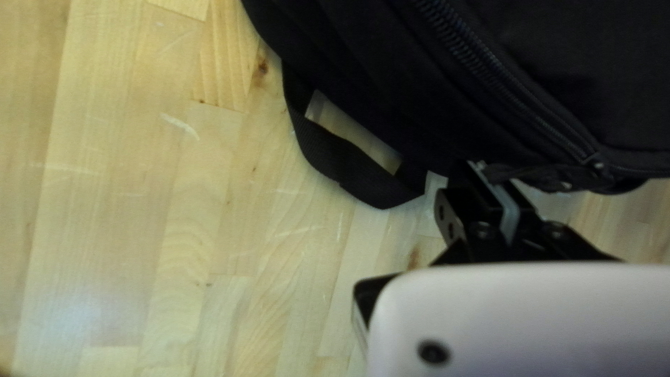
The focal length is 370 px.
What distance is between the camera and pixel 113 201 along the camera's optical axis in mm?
184

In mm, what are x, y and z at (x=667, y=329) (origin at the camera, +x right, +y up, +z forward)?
(63, -27, 67)

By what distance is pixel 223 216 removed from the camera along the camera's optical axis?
208 millimetres

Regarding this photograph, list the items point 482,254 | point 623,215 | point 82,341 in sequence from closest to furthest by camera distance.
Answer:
1. point 482,254
2. point 82,341
3. point 623,215

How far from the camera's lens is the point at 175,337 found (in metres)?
0.211

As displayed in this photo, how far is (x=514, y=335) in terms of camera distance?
0.070 m

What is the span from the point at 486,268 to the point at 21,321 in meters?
0.214

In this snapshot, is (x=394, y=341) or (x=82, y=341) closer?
(x=394, y=341)

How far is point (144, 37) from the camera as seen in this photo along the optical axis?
6.92 inches

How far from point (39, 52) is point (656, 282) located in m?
0.230

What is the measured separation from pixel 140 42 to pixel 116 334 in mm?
153

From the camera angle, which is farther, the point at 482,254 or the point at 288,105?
the point at 288,105

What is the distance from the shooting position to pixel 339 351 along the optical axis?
0.858 feet

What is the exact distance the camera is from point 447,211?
0.489 feet

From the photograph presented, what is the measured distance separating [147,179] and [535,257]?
17.6cm

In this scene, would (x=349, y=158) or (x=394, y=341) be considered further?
(x=349, y=158)

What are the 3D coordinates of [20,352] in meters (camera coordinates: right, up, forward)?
(-0.152, -0.084, 0.181)

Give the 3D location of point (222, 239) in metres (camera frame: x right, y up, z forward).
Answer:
(-0.061, -0.033, 0.211)

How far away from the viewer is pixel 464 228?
12.4 centimetres

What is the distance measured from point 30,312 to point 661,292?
24.3 centimetres

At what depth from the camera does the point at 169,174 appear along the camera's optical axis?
0.631ft

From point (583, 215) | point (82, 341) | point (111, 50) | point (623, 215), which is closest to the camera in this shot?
point (111, 50)

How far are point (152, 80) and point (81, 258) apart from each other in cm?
9.6
